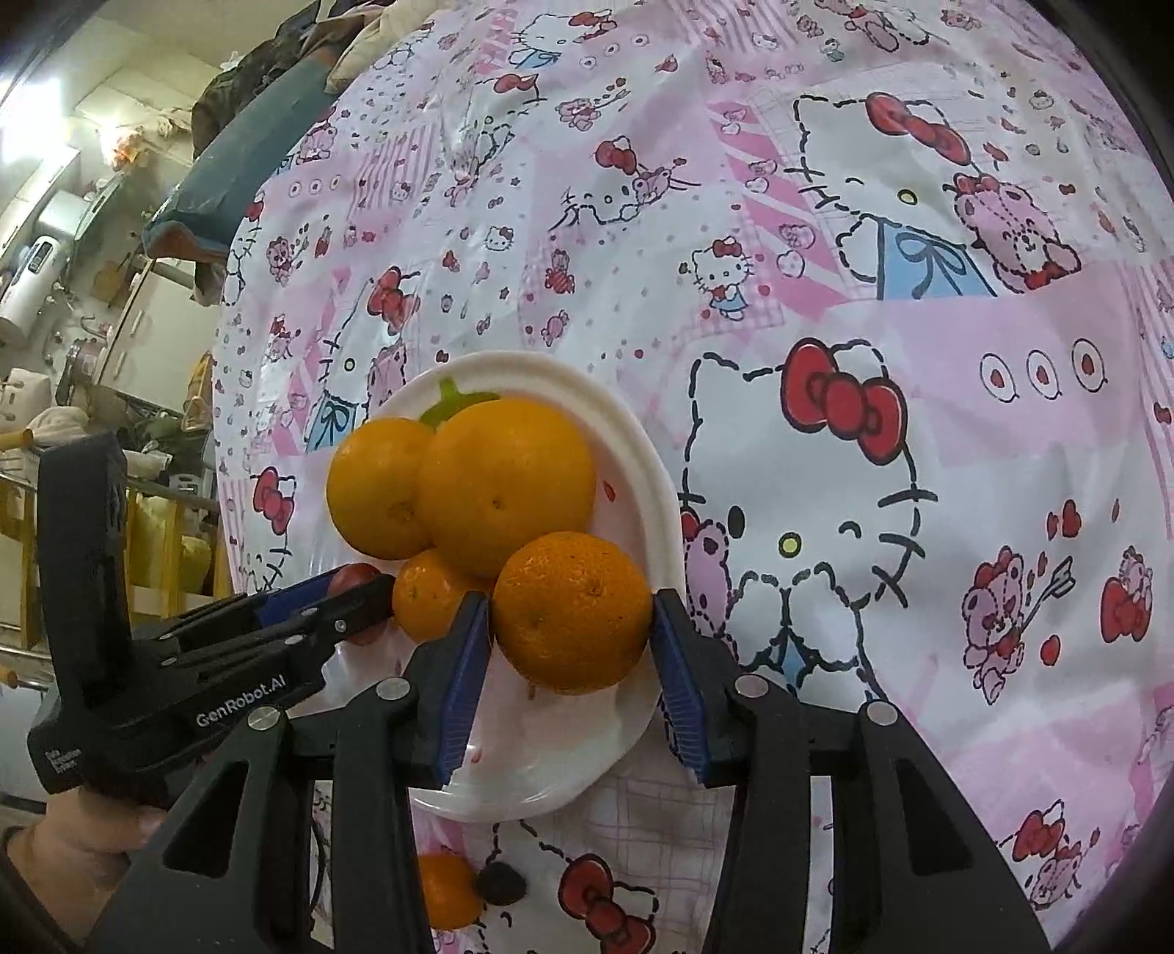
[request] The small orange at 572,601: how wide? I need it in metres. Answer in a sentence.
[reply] To grasp the small orange at 572,601, the gripper must open about 0.042 m.
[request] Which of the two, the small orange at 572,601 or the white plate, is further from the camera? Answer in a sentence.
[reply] Between the small orange at 572,601 and the white plate, the greater distance from the camera belongs to the white plate.
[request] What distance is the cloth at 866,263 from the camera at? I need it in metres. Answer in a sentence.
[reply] Relative to the camera, the cloth at 866,263 sits at a depth of 0.121 m.
